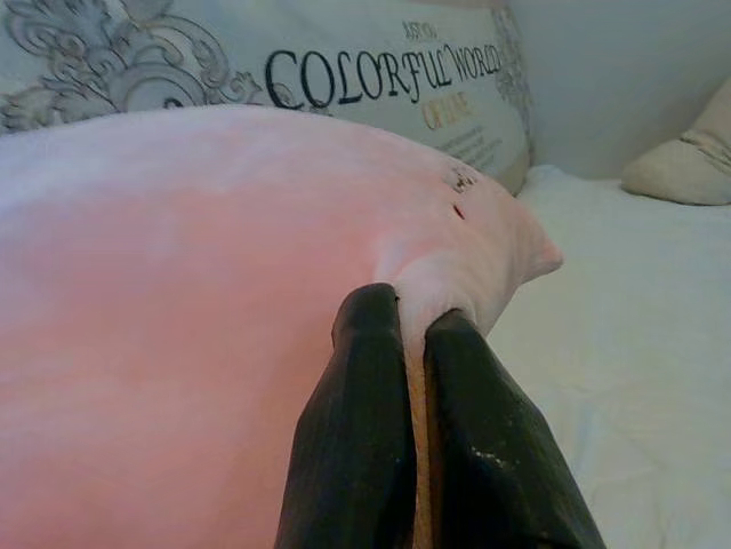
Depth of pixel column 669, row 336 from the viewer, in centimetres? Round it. Approx. 54 centimetres.
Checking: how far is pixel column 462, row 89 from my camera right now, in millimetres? Approx. 820 millimetres.
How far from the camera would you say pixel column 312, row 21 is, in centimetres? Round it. Approx. 52 centimetres.
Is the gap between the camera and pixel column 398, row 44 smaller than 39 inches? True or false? True.
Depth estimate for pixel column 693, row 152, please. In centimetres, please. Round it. Approx. 94 centimetres.
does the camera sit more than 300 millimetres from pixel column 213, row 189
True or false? False.
